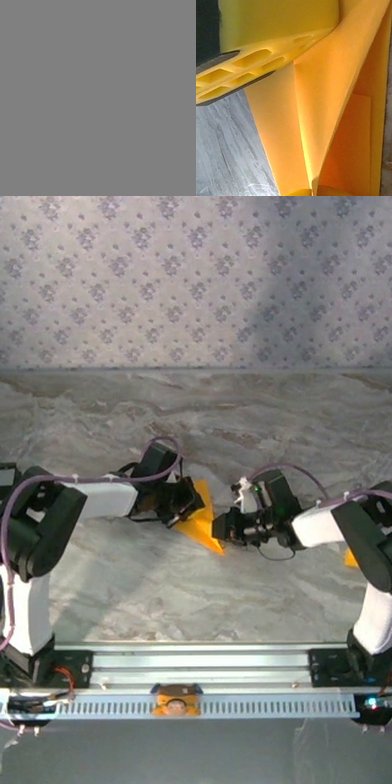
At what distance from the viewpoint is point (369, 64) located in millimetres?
78

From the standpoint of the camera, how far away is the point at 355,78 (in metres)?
0.080

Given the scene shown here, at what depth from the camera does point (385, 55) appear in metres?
0.073

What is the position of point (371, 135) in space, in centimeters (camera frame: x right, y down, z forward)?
(2.3, 1.1, 8.0)

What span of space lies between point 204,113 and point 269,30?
6.85 inches

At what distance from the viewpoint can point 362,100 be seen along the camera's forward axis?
81 mm

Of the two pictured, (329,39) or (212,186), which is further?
(212,186)

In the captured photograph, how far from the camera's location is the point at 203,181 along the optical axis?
24.8 centimetres

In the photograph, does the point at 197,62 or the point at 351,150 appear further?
the point at 351,150

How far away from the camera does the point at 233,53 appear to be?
0.221 ft

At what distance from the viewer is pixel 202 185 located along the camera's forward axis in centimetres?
25.4

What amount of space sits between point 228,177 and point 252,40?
147mm

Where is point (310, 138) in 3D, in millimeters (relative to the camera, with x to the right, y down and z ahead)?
(6, 14, 96)

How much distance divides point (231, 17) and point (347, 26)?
0.035 meters

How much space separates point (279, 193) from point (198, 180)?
160 mm

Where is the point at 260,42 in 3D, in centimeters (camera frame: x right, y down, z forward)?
(-0.8, -1.4, 6.8)

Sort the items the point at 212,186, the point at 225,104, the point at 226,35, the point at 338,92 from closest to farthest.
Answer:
the point at 226,35 → the point at 338,92 → the point at 225,104 → the point at 212,186

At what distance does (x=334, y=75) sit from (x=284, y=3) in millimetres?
28

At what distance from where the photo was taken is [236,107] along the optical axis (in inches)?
6.60

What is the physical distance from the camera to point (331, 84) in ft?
0.287

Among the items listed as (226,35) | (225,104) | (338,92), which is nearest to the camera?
(226,35)

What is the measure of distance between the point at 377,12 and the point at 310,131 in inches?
1.80

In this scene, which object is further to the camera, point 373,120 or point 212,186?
point 212,186
